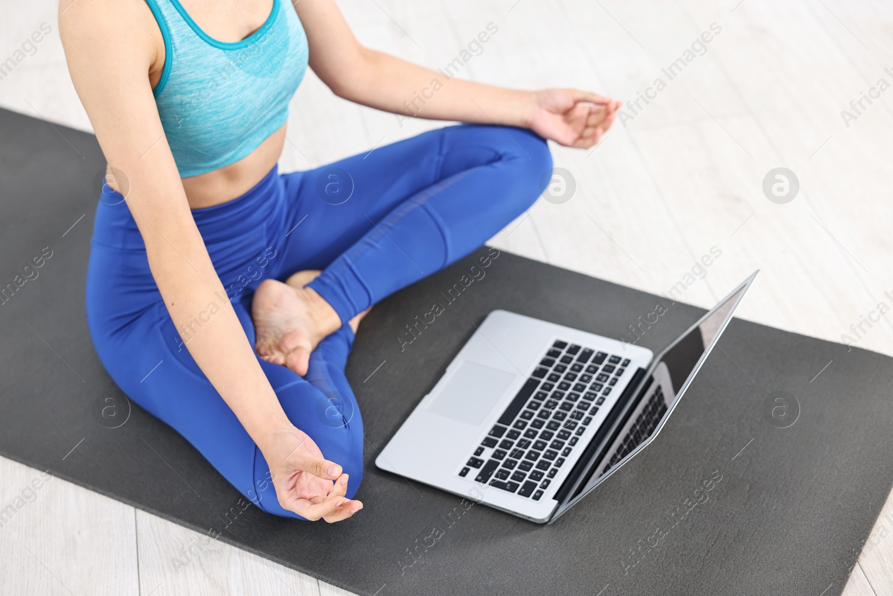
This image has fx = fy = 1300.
how far away is the spot at pixel x=768, y=316 from the camera in this shot
(in metres)

1.61 metres.

From the camera, how far is the laptop keyboard at pixel x=545, y=420 in metres?

Its depth is about 1.42 metres.

What depth would a depth sensor at the camera report for the blue leggings at pixel x=287, y=238 in metres?

The blue leggings at pixel x=287, y=238 sits about 1.56 metres away.

Estimate, in the real 3D scene, the distance from the laptop keyboard at pixel x=545, y=420 to the laptop hinge at pixel x=598, y=442. (in metres)

Somewhere around 0.06 metres.

From the camera's point of view, is the laptop screen at pixel x=656, y=395 more than 3 metres away? Yes or no?

No

Range to the laptop hinge at pixel x=598, y=442 in metres?

I'd say 1.39 metres.

whether the spot at pixel x=384, y=261 is farther from the viewer than the spot at pixel x=242, y=380
Yes or no?

Yes

